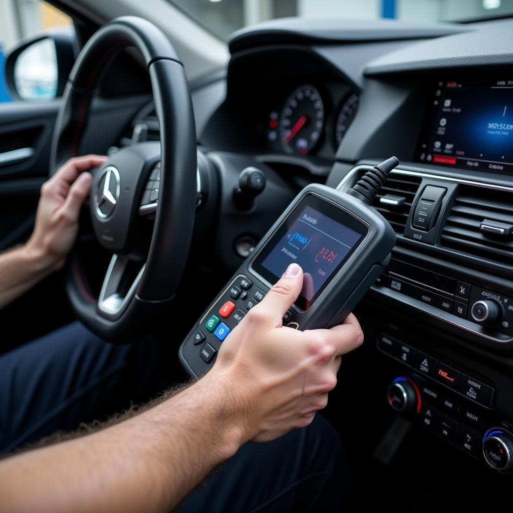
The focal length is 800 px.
Q: Quick one: how much further out is the speedometer gauge at pixel (301, 120) than the steering wheel at pixel (130, 186)?
A: Roughly 240 mm.
Q: Is the side mirror at pixel (41, 65) nearer to the camera than the hand holding scanner at pixel (322, 257), or the other way round?
A: The hand holding scanner.
Q: How much distance separates the camera from the scanner display screen at pixel (311, 246)?
A: Roughly 753 mm.
Q: Please estimate how far the hand holding scanner at pixel (322, 257) lies from the steering wheel at pixel (130, 186).
A: Roughly 245 mm.
Q: From the speedometer gauge at pixel (301, 120), how far is the scanner display screen at pixel (311, 246)?
A: Roughly 386 mm.
Q: Determine the distance from the spot at (104, 119) to the side mirror at pixel (41, 65).
A: Roughly 251 mm.
